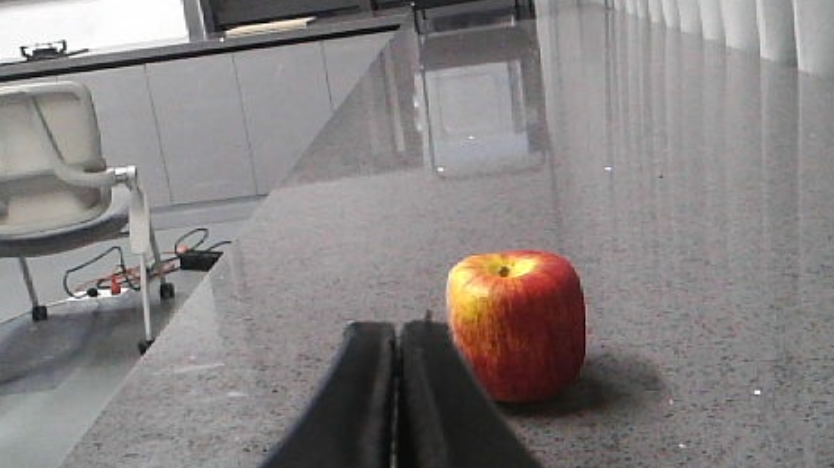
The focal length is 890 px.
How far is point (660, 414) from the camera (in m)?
0.390
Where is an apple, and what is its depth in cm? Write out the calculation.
Pixel: (517, 299)
Edges: (516, 251), (516, 400)
Apparent size = 400 - 251 = 149 px
Real size: about 7.1 cm
Distance = focal length * real size / apparent size = 890 * 7.1 / 149 = 42.4 cm
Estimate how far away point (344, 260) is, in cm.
67.2
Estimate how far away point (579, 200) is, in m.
0.735
